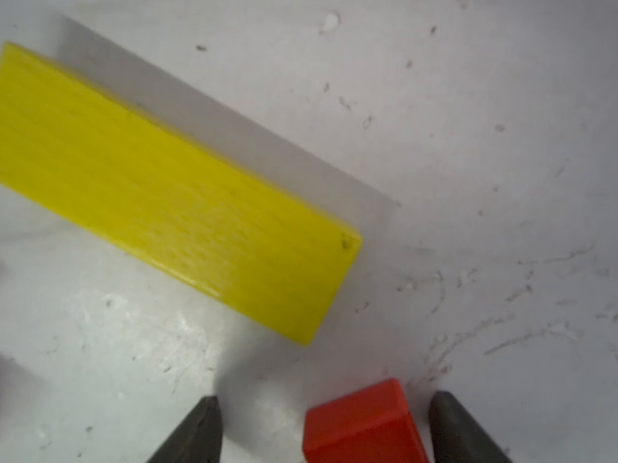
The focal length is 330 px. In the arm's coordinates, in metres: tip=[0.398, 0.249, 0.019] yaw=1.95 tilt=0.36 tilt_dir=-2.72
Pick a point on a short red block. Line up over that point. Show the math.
Short red block: at (366, 446)
Spot straight below the gripper: (323, 414)
Gap right in the image ≈ 0.011 m
Gap up in the image ≈ -0.002 m
Image right, in the arm's axes = (cos(yaw), sin(yaw)) = (cos(1.95), sin(1.95)) = (-0.370, 0.929)
Image up, in the arm's axes = (-sin(yaw), cos(yaw)) = (-0.929, -0.370)
Move = gap right · image right + gap up · image up = 0.011 · (-0.370, 0.929) + (-0.002) · (-0.929, -0.370) = (-0.002, 0.011) m
Target = tip + move = (0.398, 0.249) + (-0.002, 0.011) = (0.396, 0.260) m
Distance to move = √((-0.002)² + 0.011²) = 0.011 m
Lined up before the move (within 0.02 m)? 0.011 < 0.02, so yes
